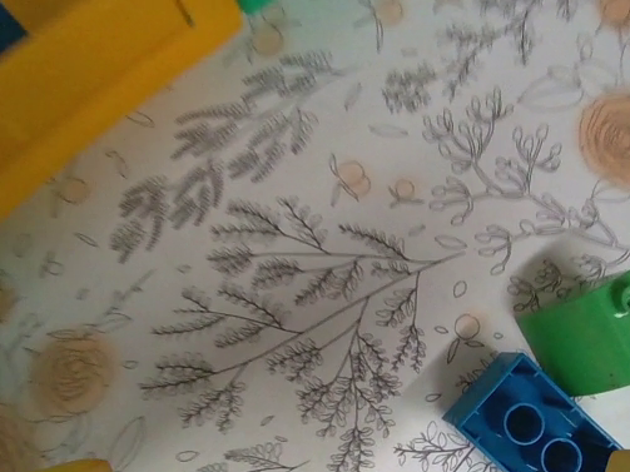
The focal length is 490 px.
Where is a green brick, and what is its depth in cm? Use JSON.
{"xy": [599, 331], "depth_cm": 15.1}
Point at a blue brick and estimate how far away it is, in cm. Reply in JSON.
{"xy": [532, 438], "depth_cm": 15.1}
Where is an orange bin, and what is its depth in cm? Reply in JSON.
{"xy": [59, 88], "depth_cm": 13.6}
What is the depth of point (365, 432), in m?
0.170
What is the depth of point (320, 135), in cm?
18.0
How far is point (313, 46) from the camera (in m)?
0.183
